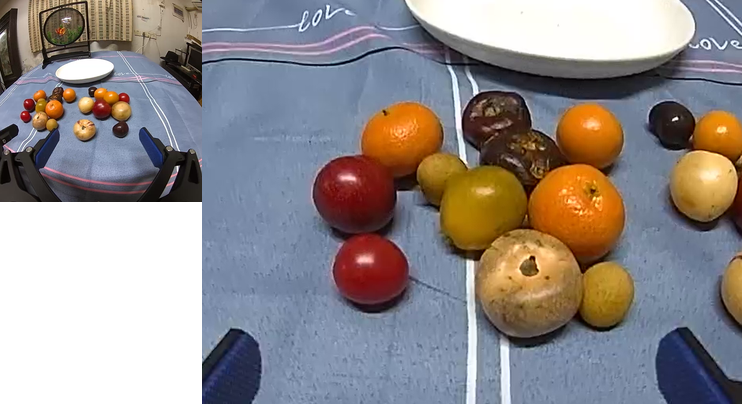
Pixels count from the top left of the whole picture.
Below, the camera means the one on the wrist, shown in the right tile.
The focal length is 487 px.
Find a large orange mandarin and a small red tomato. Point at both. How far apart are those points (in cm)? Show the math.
Large orange mandarin: pixel (576, 212), depth ≈ 20.8 cm
Small red tomato: pixel (371, 269), depth ≈ 19.7 cm
Difference across the image ≈ 9.1 cm
Depth difference = 20.8 - 19.7 = 1.1 cm
Straight-line distance = √(difference across the image² + depth difference²) = √(9.1² + 1.1²) = 9.2 cm
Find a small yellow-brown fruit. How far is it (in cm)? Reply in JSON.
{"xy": [605, 295], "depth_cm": 19.1}
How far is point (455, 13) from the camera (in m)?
0.419
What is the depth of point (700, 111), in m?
0.322
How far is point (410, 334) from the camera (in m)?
0.199
